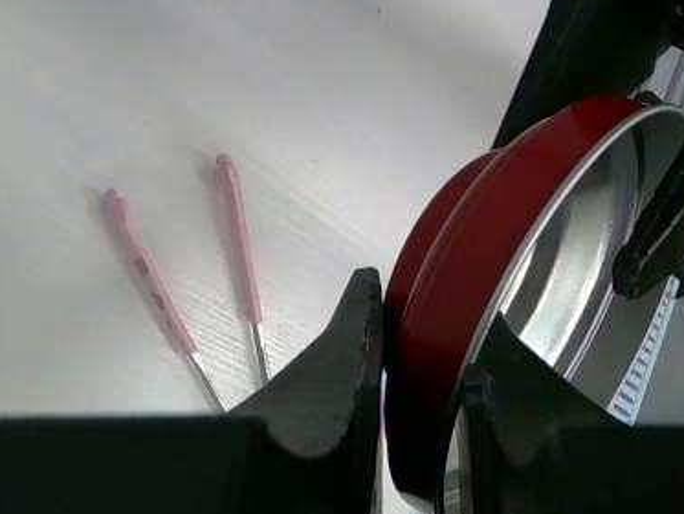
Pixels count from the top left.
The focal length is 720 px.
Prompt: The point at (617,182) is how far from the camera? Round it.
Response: I'd estimate 15 cm.

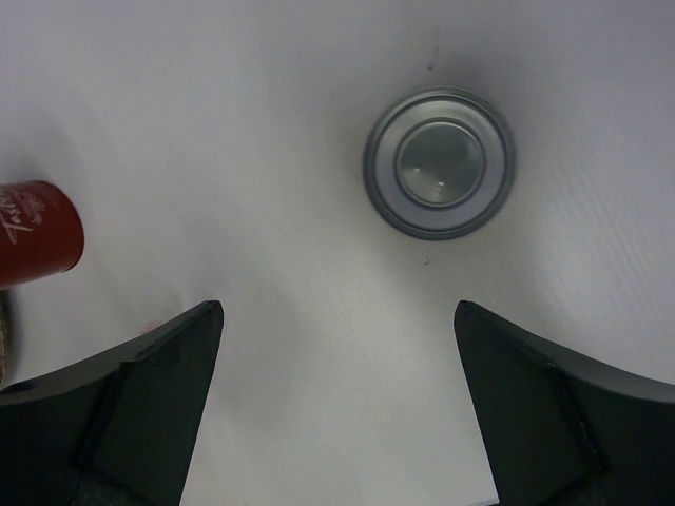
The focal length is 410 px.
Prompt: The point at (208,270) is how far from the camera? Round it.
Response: I'd estimate 33 cm.

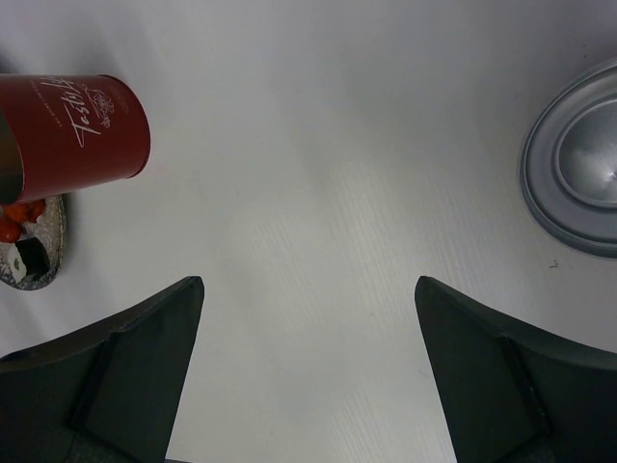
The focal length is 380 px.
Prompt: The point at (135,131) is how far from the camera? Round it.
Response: I'd estimate 29 cm.

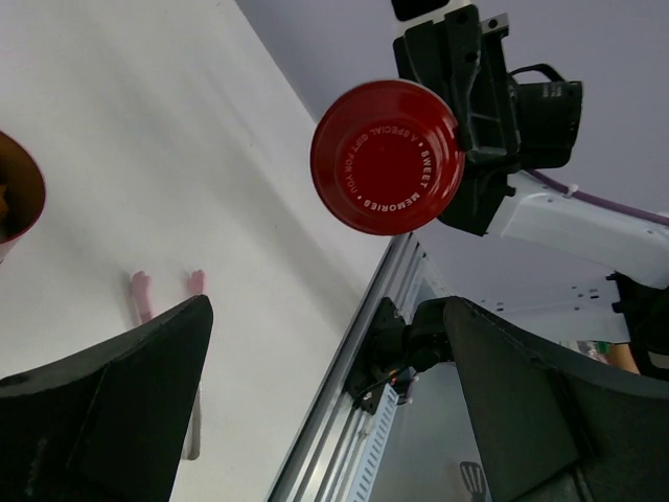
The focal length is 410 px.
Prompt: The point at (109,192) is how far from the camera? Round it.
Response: I'd estimate 40 cm.

